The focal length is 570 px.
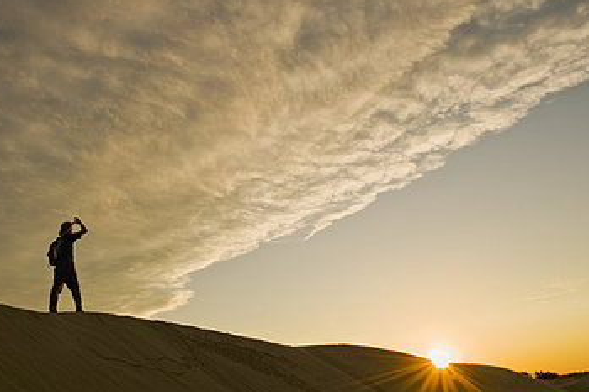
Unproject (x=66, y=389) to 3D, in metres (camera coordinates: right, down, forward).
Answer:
(-2.50, 2.10, 6.26)

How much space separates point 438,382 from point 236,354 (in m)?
5.62

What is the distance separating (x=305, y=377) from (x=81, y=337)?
4755 millimetres

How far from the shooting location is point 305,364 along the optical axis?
11985 mm

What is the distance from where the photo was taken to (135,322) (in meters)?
9.54

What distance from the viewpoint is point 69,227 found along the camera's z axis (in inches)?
423

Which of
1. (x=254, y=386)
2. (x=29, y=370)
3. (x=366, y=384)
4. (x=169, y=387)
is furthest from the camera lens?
(x=366, y=384)

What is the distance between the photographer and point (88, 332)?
8157 mm

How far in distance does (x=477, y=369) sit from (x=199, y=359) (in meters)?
9.84

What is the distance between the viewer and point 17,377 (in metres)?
5.89

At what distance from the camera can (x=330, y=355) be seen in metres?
13.4

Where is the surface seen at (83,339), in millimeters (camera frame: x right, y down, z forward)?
(-2904, 1952, 7811)

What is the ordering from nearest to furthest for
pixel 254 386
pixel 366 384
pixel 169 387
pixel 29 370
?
pixel 29 370 → pixel 169 387 → pixel 254 386 → pixel 366 384

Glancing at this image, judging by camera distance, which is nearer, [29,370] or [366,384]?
[29,370]

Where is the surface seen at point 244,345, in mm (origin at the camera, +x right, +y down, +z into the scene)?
(-1011, 2951, 11502)

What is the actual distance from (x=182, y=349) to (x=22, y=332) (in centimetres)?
292

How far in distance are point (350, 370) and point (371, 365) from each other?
114 centimetres

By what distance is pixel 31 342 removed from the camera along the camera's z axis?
690 centimetres

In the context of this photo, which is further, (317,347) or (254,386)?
(317,347)

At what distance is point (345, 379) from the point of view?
39.5 feet

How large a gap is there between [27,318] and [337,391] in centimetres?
595

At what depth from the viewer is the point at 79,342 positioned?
25.1 feet
